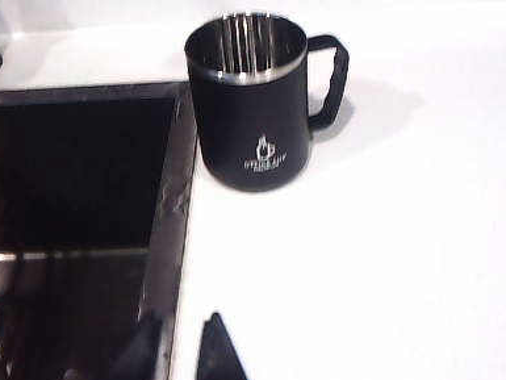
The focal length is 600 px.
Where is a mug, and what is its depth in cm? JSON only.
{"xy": [255, 113], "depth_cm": 39.3}
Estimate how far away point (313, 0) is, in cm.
63.3
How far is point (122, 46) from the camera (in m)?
0.63
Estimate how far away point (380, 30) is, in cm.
61.2
